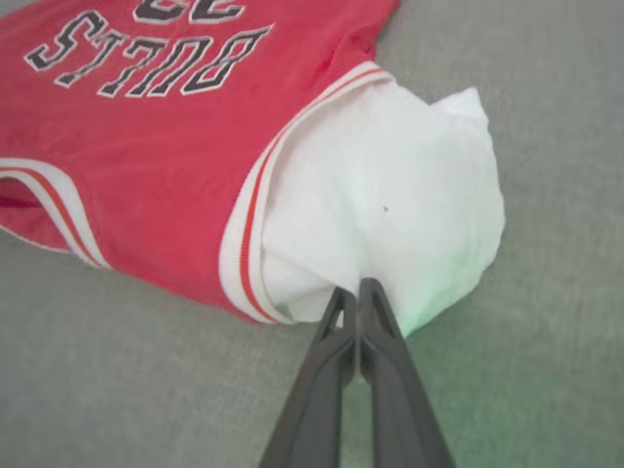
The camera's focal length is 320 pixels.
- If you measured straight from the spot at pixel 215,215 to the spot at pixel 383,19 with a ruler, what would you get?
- 15.9 cm
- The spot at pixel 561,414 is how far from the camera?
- 11.5 cm
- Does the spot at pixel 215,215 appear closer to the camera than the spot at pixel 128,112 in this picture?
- yes
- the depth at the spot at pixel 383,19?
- 19.3 cm
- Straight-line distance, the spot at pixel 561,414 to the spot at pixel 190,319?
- 16.8 cm
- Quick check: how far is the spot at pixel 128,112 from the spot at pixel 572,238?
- 24.2 cm
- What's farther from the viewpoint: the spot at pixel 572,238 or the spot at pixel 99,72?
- the spot at pixel 99,72
